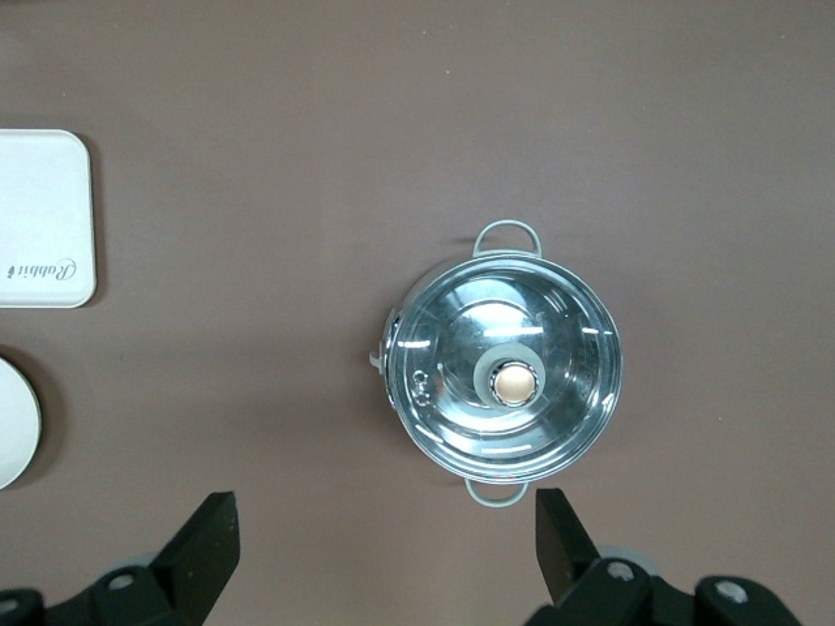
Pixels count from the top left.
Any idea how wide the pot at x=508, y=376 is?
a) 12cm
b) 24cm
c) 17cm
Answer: b
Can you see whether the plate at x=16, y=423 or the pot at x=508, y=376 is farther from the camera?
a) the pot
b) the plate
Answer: b
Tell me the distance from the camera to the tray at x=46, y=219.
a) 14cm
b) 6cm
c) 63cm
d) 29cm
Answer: c
